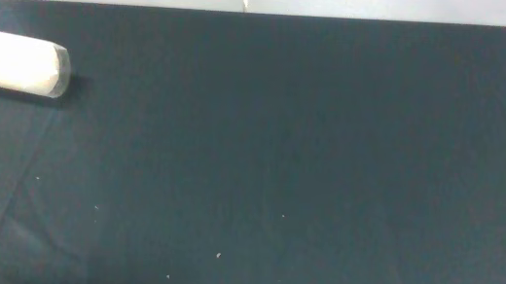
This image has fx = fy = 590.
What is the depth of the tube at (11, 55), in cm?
53.5
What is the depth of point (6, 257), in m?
0.44
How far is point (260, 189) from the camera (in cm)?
48.6
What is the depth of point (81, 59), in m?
0.59
